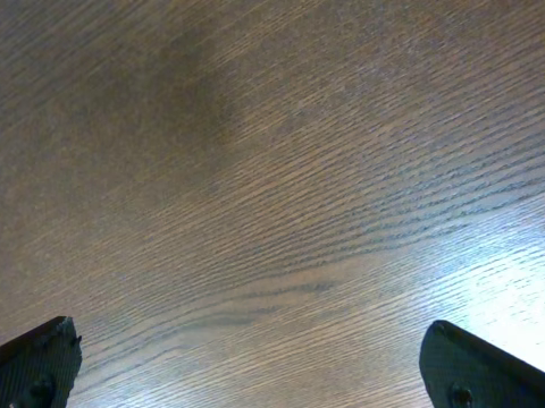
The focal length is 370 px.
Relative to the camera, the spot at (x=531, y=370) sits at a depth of 7.0 cm.
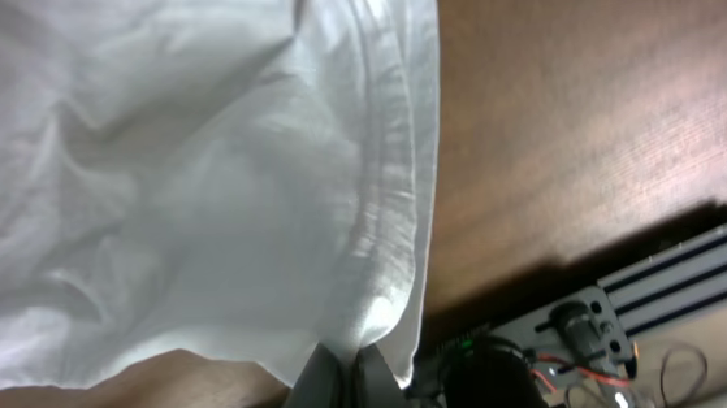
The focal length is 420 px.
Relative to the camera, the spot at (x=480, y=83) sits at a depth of 28.1 cm.
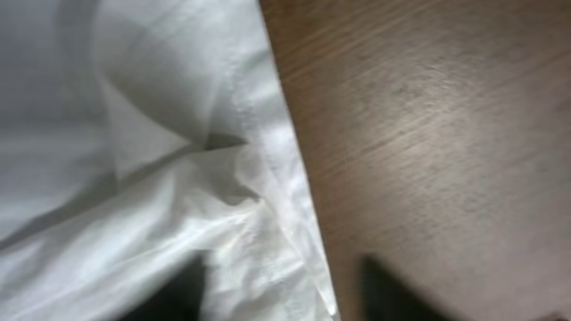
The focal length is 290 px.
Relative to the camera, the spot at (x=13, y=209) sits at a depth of 12.0 cm.
